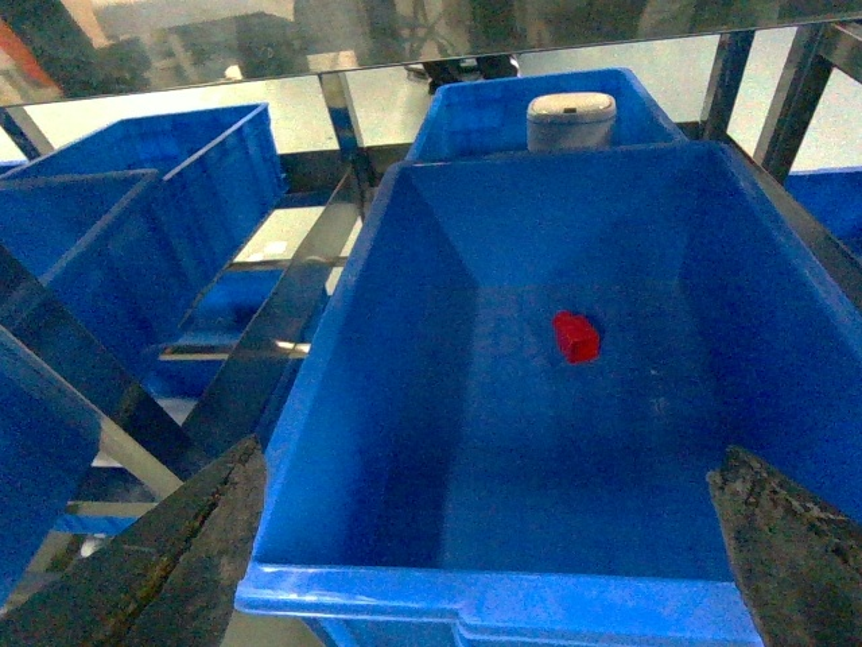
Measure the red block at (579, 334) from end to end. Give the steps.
True span: about 4.6 cm
Edge pixels: (557, 341), (599, 330)
Apparent span = sqrt((599 - 557)^2 + (341 - 330)^2) = 43 px
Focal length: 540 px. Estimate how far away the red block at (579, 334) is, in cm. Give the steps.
Depth = focal length * true span / apparent span = 540 * 4.6 / 43 = 57.8 cm
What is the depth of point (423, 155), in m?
0.72
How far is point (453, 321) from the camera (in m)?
0.65
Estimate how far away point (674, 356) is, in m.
0.56
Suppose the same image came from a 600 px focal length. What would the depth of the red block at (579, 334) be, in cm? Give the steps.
Depth = focal length * true span / apparent span = 600 * 4.6 / 43 = 64.2 cm
